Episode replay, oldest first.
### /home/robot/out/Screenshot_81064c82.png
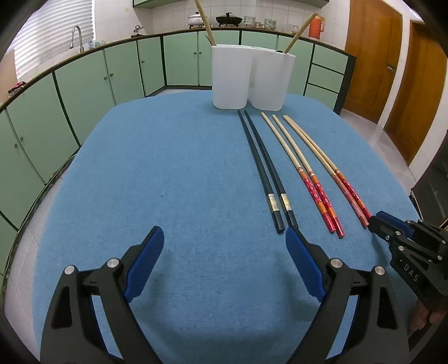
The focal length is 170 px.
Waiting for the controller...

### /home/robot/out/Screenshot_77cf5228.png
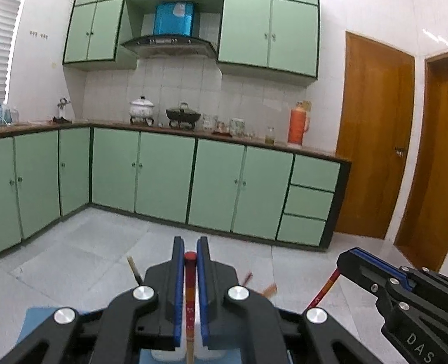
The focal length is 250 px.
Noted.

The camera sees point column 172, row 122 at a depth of 2127 mm.
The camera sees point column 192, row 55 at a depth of 2243 mm.
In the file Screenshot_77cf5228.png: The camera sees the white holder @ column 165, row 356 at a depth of 360 mm.
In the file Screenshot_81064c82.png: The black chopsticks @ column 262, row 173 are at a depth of 191 mm.
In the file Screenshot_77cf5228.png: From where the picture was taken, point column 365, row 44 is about 2000 mm away.
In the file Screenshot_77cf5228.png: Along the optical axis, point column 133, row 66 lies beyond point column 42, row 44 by 672 mm.
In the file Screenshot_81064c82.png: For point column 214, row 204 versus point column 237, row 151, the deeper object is point column 237, row 151.
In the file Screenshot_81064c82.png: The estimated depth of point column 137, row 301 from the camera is 99 mm.
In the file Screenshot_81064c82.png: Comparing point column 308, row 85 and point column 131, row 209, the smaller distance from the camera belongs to point column 131, row 209.
